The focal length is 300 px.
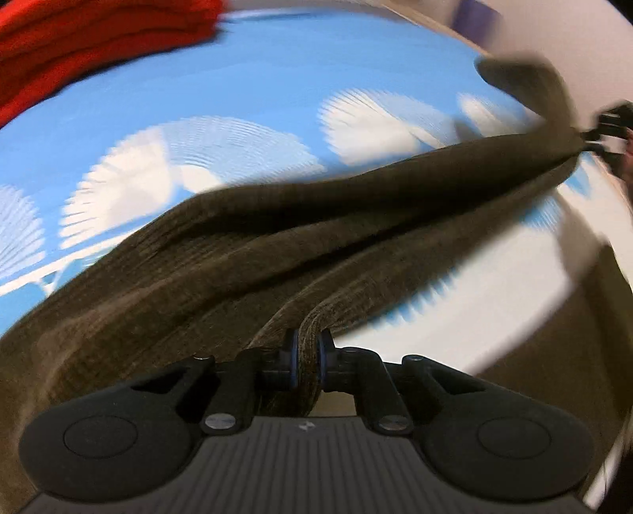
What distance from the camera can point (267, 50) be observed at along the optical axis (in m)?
0.455

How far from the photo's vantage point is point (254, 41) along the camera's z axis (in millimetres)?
475

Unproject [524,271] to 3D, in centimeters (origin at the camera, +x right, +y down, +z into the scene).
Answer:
(25.3, 0.8, 28.1)

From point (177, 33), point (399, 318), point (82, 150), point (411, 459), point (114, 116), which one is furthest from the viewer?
point (177, 33)

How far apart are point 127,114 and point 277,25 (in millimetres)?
495

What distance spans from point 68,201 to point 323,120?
32.2 cm

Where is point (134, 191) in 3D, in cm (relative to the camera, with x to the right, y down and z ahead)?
(-17.7, -7.3, 25.2)

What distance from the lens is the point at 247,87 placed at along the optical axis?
1.214ft

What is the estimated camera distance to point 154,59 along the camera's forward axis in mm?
408

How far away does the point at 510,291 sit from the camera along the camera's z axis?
263 mm

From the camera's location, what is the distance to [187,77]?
37.5cm

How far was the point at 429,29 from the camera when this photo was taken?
785mm

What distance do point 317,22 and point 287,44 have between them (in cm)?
25.8

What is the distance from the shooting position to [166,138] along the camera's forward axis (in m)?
0.295

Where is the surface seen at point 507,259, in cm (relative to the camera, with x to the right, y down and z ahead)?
(22.7, -0.5, 28.4)

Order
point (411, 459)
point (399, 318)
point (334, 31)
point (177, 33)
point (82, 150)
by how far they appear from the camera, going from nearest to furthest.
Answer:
point (411, 459), point (399, 318), point (82, 150), point (177, 33), point (334, 31)

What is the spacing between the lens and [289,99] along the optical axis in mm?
364

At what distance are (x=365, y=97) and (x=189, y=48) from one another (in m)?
0.379

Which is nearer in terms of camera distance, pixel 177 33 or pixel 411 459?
pixel 411 459

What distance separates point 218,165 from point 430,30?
108.7cm

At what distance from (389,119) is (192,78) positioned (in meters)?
0.314

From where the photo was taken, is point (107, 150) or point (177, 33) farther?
point (177, 33)

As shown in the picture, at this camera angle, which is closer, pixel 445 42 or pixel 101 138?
pixel 101 138
